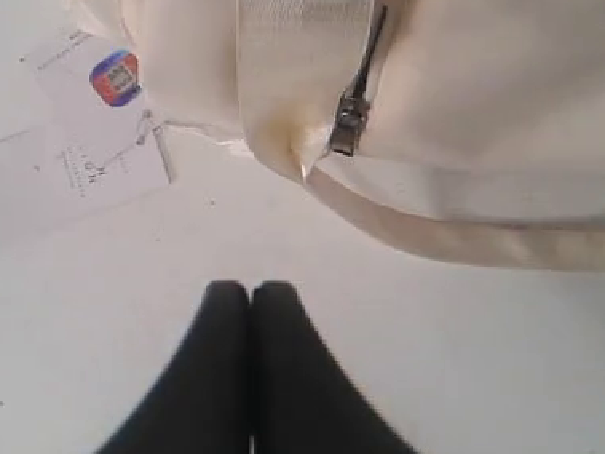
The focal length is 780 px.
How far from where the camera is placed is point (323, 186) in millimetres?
331

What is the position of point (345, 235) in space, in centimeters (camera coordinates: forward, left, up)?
(36.7, -2.0, -0.4)

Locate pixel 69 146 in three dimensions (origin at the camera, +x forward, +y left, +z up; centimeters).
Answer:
(37.7, 11.4, 3.9)

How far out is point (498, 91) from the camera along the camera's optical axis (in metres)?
0.267

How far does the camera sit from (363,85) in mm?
281

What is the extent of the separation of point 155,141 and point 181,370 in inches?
11.64

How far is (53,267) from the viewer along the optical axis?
36.9 centimetres

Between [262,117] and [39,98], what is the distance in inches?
6.19

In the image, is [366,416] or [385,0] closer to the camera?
[366,416]

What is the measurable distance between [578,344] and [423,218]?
8.1 cm

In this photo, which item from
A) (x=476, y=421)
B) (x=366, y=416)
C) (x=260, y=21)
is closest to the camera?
(x=366, y=416)

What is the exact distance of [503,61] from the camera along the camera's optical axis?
0.834 ft

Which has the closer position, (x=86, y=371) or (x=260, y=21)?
(x=260, y=21)

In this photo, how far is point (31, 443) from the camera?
14.05 inches

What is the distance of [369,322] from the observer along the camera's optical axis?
360 mm

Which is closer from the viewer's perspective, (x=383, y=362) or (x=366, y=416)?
(x=366, y=416)

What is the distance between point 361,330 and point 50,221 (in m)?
0.154

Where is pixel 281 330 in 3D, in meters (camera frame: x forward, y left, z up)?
(0.101, 0.003, -0.013)

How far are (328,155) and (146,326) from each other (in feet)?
0.380

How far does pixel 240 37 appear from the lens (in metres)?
0.233

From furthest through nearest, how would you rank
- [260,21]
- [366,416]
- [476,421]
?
1. [476,421]
2. [260,21]
3. [366,416]

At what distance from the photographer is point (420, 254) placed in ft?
1.162
